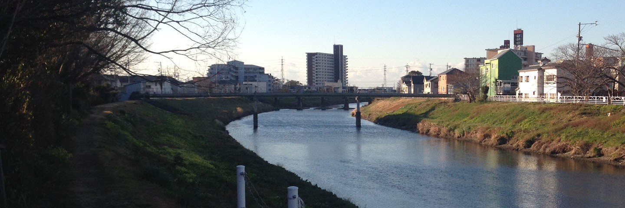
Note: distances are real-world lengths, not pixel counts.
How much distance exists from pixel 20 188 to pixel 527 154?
90.4 feet

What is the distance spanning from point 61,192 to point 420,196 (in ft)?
42.6

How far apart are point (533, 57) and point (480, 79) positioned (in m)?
18.0

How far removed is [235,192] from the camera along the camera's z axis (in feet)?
45.2

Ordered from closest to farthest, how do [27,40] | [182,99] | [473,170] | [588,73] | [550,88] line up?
[27,40] → [473,170] → [588,73] → [550,88] → [182,99]

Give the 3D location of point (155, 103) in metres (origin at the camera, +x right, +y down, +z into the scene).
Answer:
(-17.18, -0.02, 54.31)

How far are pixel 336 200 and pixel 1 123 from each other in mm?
9295

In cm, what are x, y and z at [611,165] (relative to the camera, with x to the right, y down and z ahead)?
(1472, 302, 2445)

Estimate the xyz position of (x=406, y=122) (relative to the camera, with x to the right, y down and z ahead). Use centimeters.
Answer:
(978, 196, 5150)

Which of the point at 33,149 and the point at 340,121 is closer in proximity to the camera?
the point at 33,149

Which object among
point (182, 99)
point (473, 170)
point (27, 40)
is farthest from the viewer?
point (182, 99)

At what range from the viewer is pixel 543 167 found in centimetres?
2470

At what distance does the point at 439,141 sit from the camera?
38.0m

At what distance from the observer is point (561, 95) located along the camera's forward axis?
44625 millimetres

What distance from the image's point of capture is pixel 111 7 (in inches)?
323

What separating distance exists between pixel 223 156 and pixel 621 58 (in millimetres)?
27188

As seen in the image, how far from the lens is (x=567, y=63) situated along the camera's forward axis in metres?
38.0

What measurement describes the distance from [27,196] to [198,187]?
505 cm

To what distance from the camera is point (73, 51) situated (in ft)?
48.8

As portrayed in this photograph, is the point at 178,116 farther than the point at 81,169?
Yes

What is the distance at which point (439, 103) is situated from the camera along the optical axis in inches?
2208

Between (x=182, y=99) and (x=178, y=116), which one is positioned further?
(x=182, y=99)

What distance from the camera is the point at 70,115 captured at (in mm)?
18484
